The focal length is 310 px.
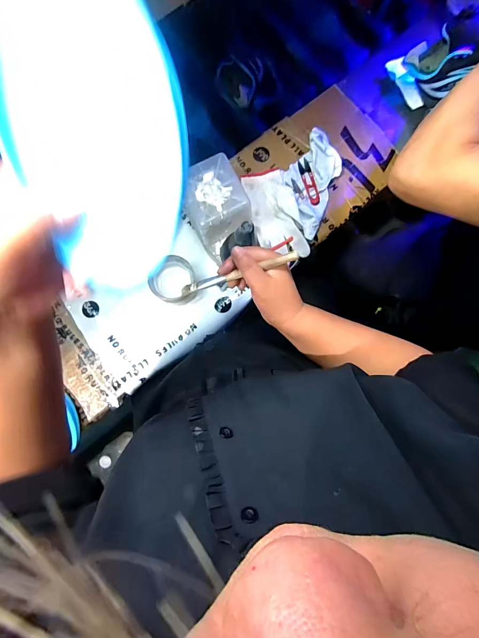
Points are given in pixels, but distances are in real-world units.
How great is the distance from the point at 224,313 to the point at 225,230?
0.512 ft

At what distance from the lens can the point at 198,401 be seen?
0.310 m

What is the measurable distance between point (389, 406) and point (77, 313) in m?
0.553

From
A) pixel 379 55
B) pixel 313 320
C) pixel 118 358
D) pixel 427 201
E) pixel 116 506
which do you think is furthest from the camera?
pixel 379 55

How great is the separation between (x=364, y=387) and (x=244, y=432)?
115 mm

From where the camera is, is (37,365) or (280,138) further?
(280,138)

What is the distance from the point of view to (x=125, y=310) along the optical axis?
0.579m

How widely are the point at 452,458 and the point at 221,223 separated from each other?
16.70 inches

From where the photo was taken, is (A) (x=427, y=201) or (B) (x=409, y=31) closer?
(A) (x=427, y=201)

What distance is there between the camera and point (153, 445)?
0.290 m

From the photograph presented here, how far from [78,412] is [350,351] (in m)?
0.492

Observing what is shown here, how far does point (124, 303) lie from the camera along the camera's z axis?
57.8cm

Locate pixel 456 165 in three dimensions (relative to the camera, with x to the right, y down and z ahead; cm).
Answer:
(27.3, -19.3, 38.4)

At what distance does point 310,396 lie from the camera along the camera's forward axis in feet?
0.949

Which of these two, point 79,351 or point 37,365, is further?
point 79,351

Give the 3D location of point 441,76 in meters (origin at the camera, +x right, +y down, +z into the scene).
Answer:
(0.372, -0.447, 0.562)

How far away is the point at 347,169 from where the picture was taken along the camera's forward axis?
0.628 meters

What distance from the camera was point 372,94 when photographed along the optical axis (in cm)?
65.5

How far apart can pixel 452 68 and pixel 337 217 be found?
12.18 inches

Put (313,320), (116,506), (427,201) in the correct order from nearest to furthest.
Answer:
1. (116,506)
2. (313,320)
3. (427,201)

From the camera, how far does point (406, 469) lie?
21.4 centimetres

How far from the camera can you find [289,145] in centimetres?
62.9

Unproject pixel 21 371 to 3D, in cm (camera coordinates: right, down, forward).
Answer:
(-16.8, 4.0, 23.5)
